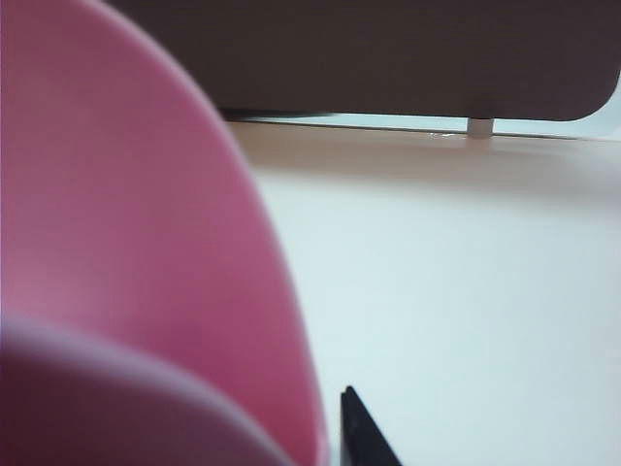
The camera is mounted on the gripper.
Would you say the surface at (x=375, y=322) or the surface at (x=150, y=16) is farther from the camera? -> surface at (x=150, y=16)
So how far away from us is the surface at (x=173, y=49) in this picture? Report lengths in mm. -> 510
Which has more distance from the camera: the surface at (x=137, y=25) or the surface at (x=420, y=91)? -> surface at (x=137, y=25)
Checking: how far is the surface at (x=237, y=66) from my camera right now? Report lengths in mm. -> 494
Estimate the camera's range to the surface at (x=534, y=295). Report lengths in mm. -> 273
How far off is the surface at (x=375, y=322) from the surface at (x=137, y=25)? Report lengths in mm. -> 442
